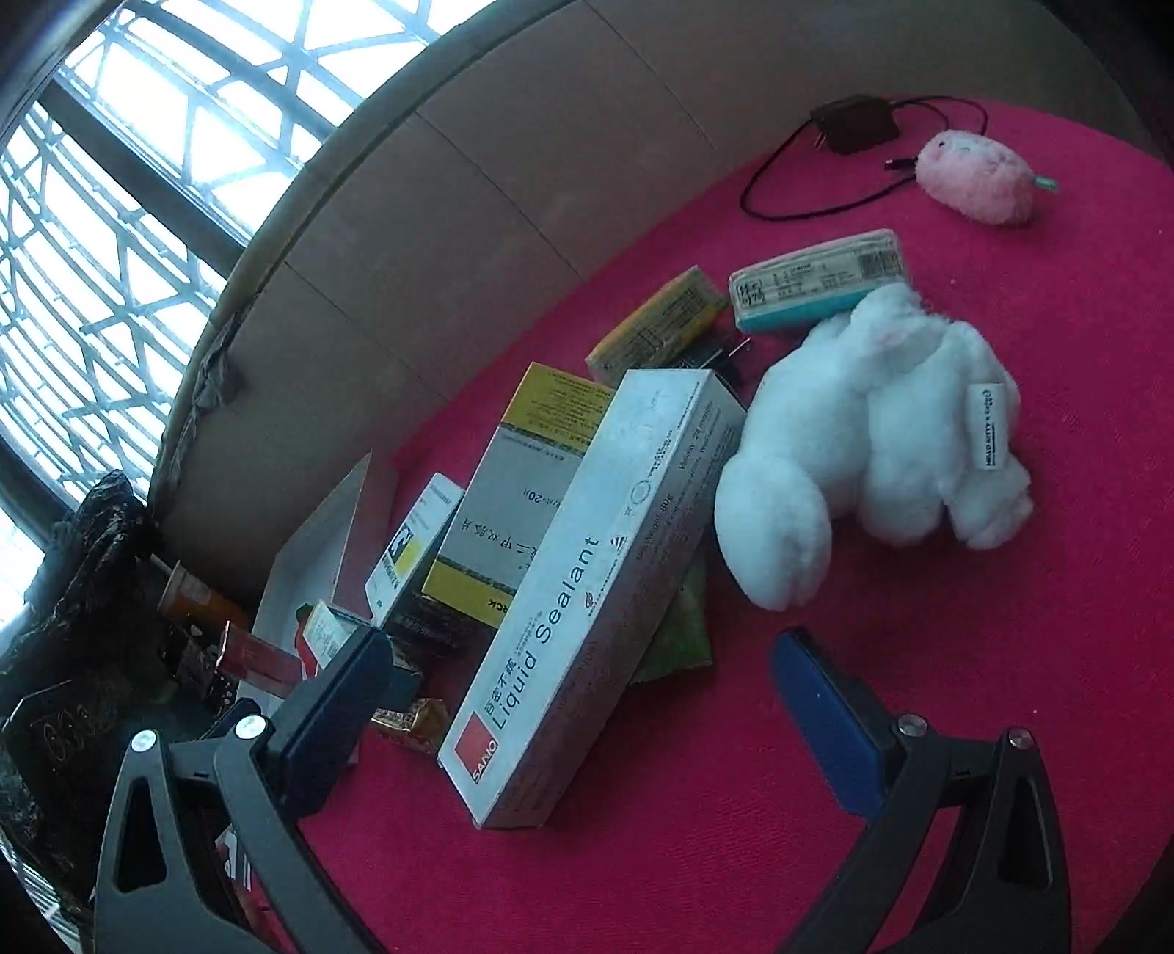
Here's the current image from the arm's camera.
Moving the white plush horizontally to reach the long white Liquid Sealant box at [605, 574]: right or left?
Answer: Left
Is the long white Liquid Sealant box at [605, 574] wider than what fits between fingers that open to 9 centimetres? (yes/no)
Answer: No
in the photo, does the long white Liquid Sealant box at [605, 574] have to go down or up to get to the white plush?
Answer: Up
